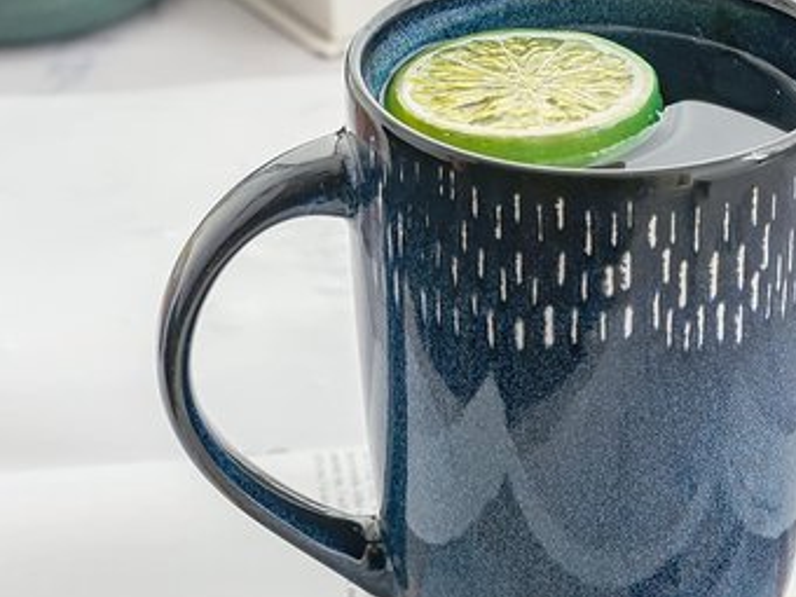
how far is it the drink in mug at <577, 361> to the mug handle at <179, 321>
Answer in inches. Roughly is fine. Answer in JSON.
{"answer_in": 3}
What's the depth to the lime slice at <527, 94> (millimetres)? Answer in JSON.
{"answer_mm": 569}
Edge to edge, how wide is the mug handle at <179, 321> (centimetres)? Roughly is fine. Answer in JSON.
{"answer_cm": 4}
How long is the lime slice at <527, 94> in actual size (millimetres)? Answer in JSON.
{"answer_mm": 48}
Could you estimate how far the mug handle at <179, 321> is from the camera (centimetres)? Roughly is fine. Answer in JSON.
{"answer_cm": 57}
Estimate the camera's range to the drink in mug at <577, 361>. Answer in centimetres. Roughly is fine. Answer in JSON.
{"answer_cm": 54}
